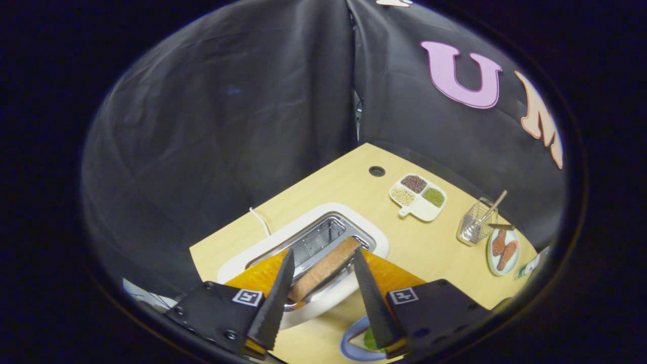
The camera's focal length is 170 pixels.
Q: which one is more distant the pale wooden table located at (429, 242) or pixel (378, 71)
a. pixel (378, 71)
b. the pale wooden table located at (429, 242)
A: a
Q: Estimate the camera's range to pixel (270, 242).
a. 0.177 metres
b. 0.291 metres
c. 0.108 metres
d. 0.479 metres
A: a
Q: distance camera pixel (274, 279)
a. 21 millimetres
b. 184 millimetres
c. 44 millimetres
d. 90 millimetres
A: d
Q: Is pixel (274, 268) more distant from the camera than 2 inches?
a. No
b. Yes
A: b
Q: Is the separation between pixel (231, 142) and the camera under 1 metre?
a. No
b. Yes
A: b
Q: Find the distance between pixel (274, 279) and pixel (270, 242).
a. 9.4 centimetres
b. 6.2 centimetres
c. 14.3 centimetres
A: a
